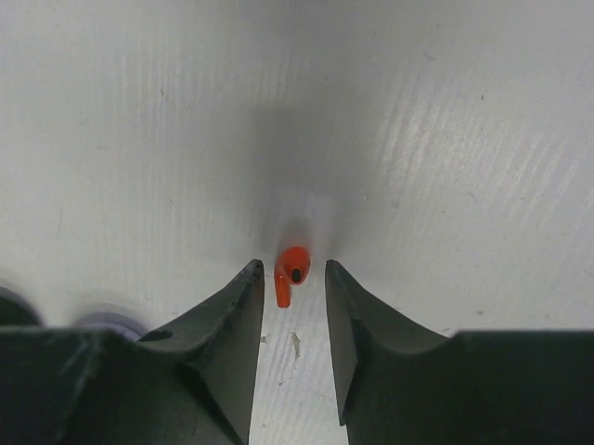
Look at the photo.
What's the distance to the spot at (574, 77) from the camera position, in inches? No need to be exact.
5 inches
distance from camera to the spot at (481, 86), in inches? No need to be exact.
5 inches
I need the actual distance from the spot at (287, 132) to the spot at (481, 86), not the on-screen one. In inches, please. No need to be exact.
3 inches
Give me the range from the camera to the spot at (574, 100). In inches, please. No need to be exact.
5 inches
What's the distance from my viewpoint to the spot at (152, 120), in inches? No need to be exact.
5 inches
Estimate how far from the lens the spot at (298, 160) is. In inches, please. No need to be exact.
6 inches
Please tell me the depth of the spot at (287, 132) as seen from the camera. In inches, please. No need to be exact.
5 inches
Tell me if the spot at (122, 119) is nearer to the camera than 7.9 inches. Reply YES or NO.
YES
